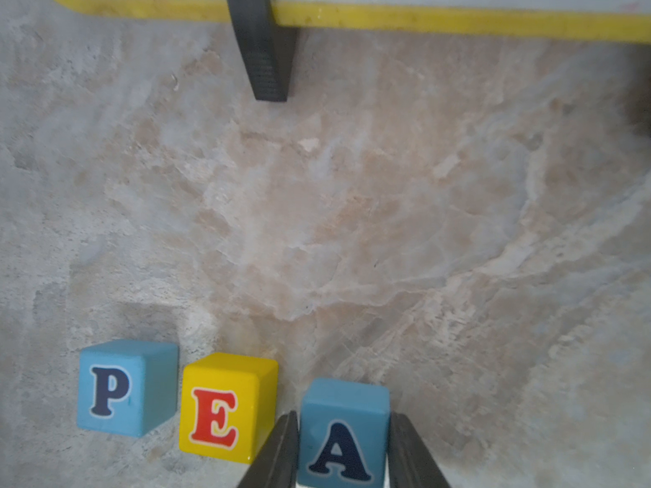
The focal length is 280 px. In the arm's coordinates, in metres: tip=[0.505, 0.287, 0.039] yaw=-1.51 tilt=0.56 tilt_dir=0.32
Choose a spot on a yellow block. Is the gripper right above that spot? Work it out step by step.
Yellow block: at (230, 383)
Where the gripper would land: (345, 425)
Error right in the picture ≈ -0.041 m
Error up in the picture ≈ 0.012 m
Picture right, in the arm's axes = (cos(yaw), sin(yaw)) = (cos(-1.51), sin(-1.51)) = (0.061, -0.998)
Picture up, in the arm's axes = (-sin(yaw), cos(yaw)) = (0.998, 0.061)
Move = error right · picture right + error up · picture up = -0.041 · (0.061, -0.998) + 0.012 · (0.998, 0.061) = (0.009, 0.042) m
New position = tip + move = (0.505, 0.287) + (0.009, 0.042) = (0.514, 0.329) m
Distance to move = √(0.009² + 0.042²) = 0.043 m
Lined up (within 0.02 m)? 0.043 ≥ 0.02, so no
